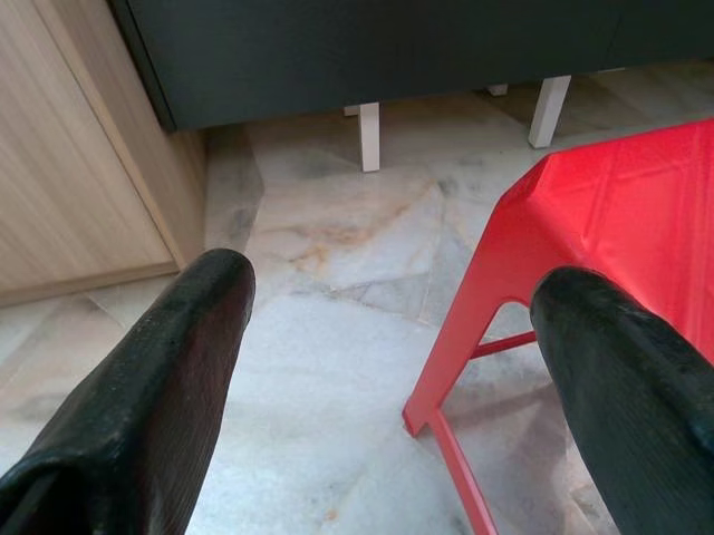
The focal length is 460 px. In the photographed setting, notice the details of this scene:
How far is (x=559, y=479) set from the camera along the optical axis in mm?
594

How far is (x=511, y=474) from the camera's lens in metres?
0.60

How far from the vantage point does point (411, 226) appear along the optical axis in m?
0.91

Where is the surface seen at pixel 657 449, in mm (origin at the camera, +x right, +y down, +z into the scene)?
(41, 25, 62)

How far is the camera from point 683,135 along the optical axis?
308 mm

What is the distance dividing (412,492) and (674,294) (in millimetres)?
476

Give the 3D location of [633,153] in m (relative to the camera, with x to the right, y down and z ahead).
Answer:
(0.181, -0.076, 0.297)

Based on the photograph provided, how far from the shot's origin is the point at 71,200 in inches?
24.28

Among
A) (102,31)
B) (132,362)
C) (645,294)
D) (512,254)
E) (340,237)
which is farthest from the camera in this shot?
(340,237)

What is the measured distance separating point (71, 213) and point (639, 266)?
69.1 cm

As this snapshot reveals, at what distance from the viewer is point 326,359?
724 mm

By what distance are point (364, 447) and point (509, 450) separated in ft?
0.66

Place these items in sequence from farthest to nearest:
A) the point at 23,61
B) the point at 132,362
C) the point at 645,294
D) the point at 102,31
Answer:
the point at 102,31 → the point at 23,61 → the point at 645,294 → the point at 132,362

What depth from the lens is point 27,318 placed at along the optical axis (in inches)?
31.18

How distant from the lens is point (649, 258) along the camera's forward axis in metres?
0.23

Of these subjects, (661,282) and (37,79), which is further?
(37,79)

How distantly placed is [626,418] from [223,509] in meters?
0.63

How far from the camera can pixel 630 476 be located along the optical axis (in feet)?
0.23

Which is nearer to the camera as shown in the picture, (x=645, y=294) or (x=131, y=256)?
(x=645, y=294)

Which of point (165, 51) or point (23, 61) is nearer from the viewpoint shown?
point (23, 61)

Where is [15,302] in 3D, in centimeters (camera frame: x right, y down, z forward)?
(-61.5, 6.2, 78.7)

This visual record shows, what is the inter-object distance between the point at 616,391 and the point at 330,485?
0.60m

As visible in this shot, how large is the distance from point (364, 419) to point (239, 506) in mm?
201
